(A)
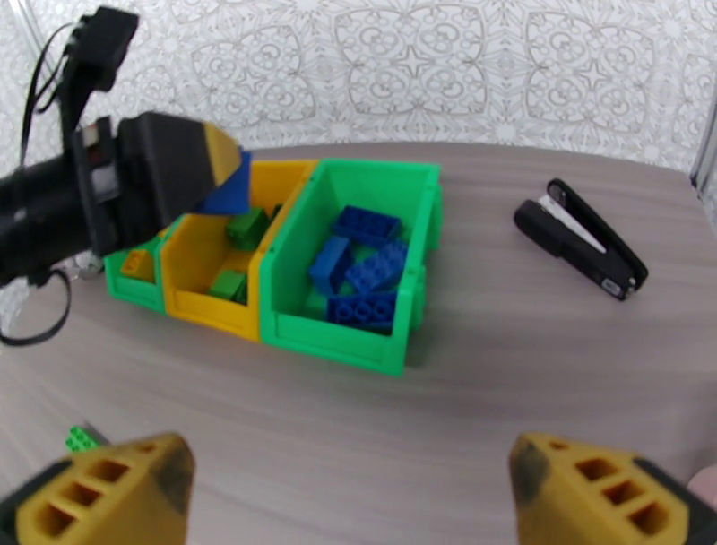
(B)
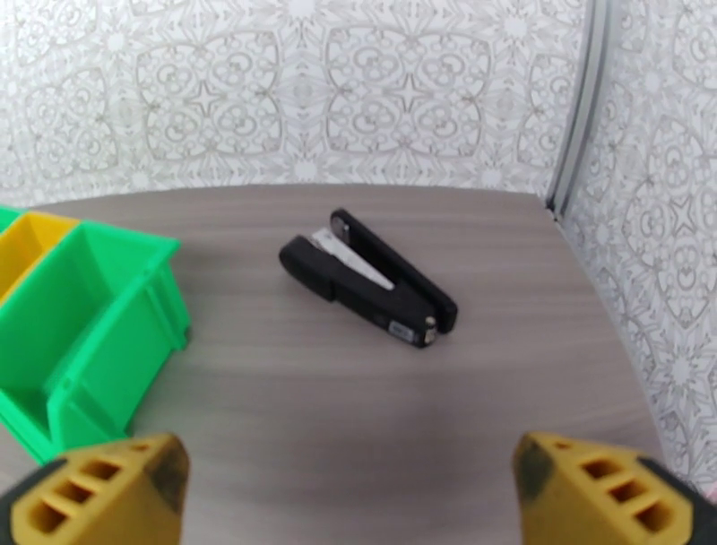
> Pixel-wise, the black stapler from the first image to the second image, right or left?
left
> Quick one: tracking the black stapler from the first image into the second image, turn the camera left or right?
left
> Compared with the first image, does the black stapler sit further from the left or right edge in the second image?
right
